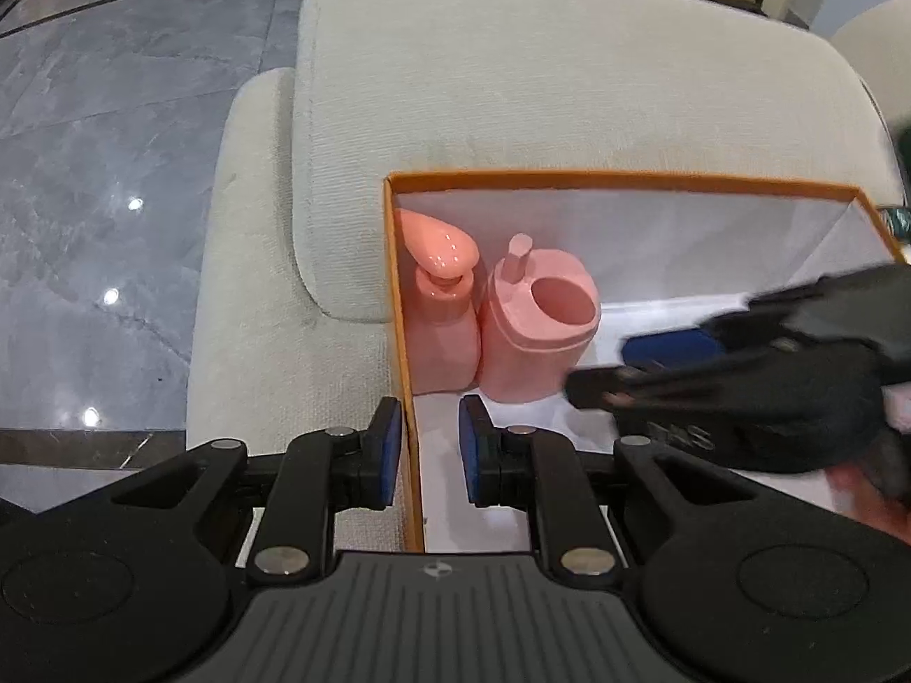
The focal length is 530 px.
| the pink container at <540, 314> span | 7.6 centimeters |
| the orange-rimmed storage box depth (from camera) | 26.3 centimeters |
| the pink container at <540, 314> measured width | 4.6 centimeters |
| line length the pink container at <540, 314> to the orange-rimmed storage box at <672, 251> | 10.5 centimeters |
